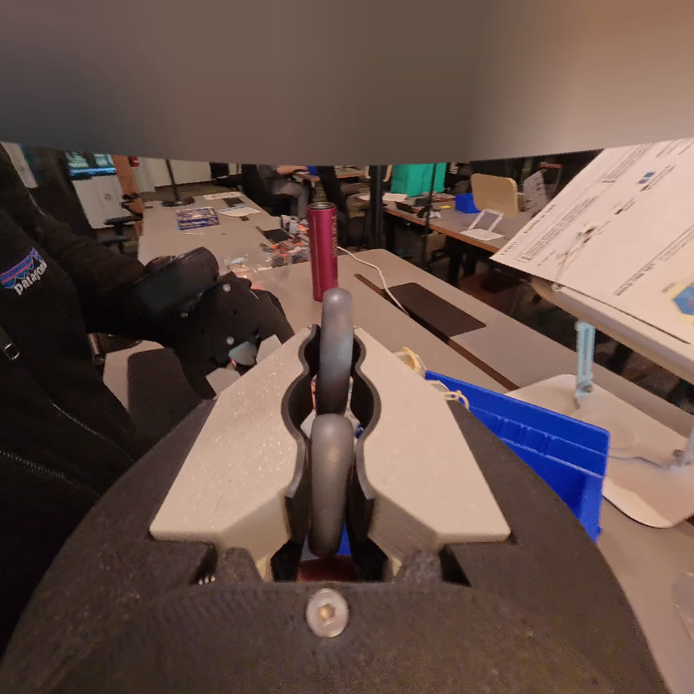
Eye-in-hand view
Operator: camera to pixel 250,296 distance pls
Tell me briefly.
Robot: Pixel 250,296 sits 286 millimetres from the camera.
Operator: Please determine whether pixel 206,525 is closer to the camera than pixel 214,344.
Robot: Yep.
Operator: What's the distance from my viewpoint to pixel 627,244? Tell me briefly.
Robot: The depth of pixel 627,244 is 419 millimetres.
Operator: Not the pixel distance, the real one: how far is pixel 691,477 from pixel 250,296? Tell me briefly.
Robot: A string stretched from pixel 691,477 to pixel 250,296 would measure 522 millimetres.
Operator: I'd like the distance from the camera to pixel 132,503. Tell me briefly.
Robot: The z-distance from the camera to pixel 132,503 is 65 millimetres.
